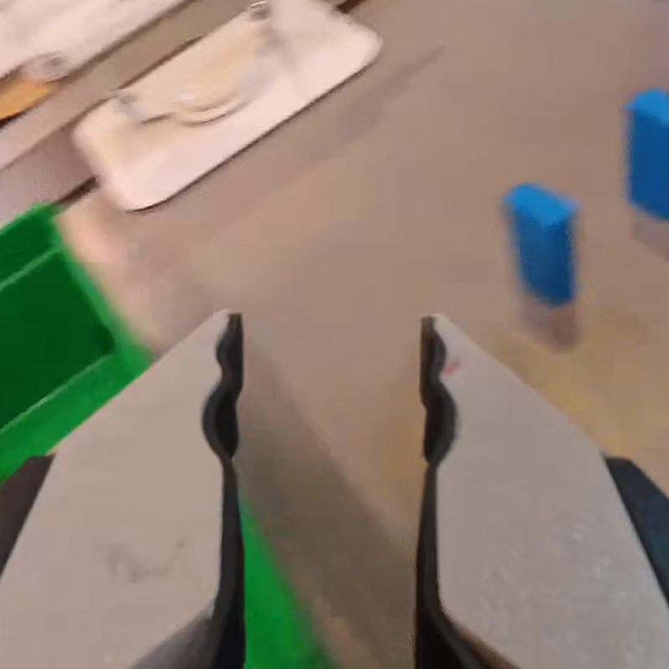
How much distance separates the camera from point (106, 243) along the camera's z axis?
492 mm

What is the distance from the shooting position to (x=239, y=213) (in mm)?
466

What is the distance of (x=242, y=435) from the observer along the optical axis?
14.00 inches

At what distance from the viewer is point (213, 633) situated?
68mm

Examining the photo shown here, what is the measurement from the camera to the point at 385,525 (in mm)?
302

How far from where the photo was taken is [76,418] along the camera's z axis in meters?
0.395

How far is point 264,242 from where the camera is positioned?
44.1cm
